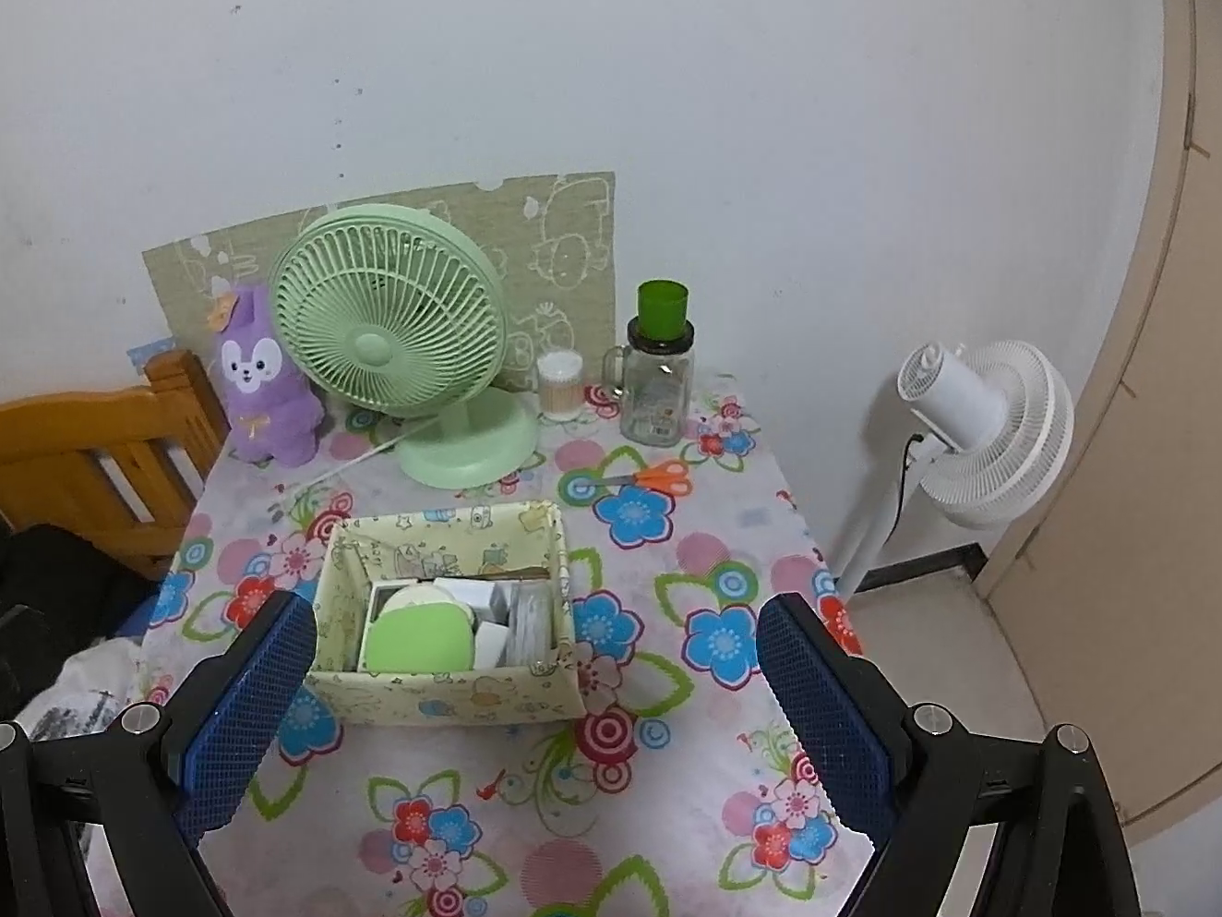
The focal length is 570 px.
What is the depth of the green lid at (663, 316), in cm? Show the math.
Real size ≈ 6.4 cm
Edges: (663, 280), (663, 341)
Size in the image = 341 - 280 = 61 px
Distance = focal length * real size / size in the image = 570 * 6.4 / 61 = 59.8 cm
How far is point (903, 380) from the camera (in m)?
0.683
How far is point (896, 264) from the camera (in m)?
0.673
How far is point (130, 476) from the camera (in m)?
0.771
